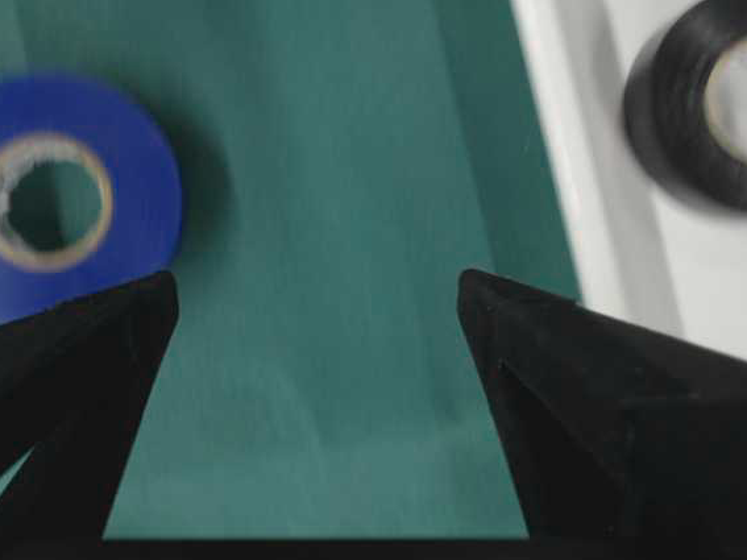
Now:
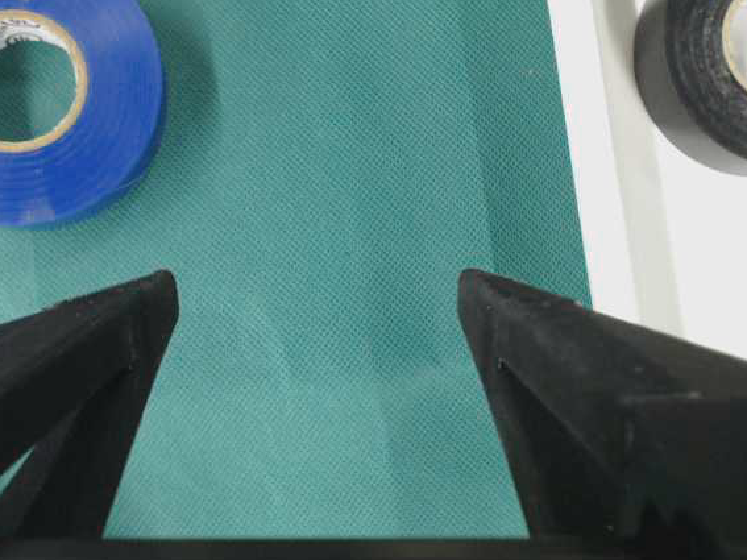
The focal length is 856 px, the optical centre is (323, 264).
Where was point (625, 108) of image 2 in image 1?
[618, 165]
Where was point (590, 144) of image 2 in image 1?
[583, 222]
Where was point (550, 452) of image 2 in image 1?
on the gripper
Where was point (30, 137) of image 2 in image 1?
[64, 243]
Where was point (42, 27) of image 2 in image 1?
[65, 148]
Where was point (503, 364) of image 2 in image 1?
on the gripper
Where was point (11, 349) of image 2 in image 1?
on the gripper
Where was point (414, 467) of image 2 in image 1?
[443, 517]
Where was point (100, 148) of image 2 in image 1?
[129, 256]
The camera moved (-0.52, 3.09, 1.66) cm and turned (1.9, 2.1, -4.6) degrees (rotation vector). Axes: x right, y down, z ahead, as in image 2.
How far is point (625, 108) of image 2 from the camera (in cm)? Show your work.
In image 1: (618, 165)
Lens distortion: small
Corrected for the turn = (618, 165) rotated by (-1.9, -2.1, 4.6) degrees = (588, 217)
Parallax in y = 217 - 108 = 109 px
Pixels from centre = 217 - 264 = -47 px
Depth = (focal length * move down - pixels from centre * move ahead) / parallax = (856 * 3.09 - (-47) * 1.66) / 109 = (2645.04 - (-78.02)) / 109 = 2723.06 / 109 = 25.0 cm
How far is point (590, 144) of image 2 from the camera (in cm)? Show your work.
In image 1: (583, 222)
Lens distortion: small
Corrected for the turn = (583, 222) rotated by (-1.9, -2.1, 4.6) degrees = (550, 270)
Parallax in y = 270 - 144 = 126 px
Pixels from centre = 270 - 264 = 6 px
Depth = (focal length * move down - pixels from centre * move ahead) / parallax = (856 * 3.09 - 6 * 1.66) / 126 = (2645.04 - 9.96) / 126 = 2635.08 / 126 = 20.9 cm
